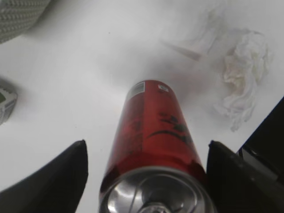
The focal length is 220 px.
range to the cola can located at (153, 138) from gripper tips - 1.7 cm
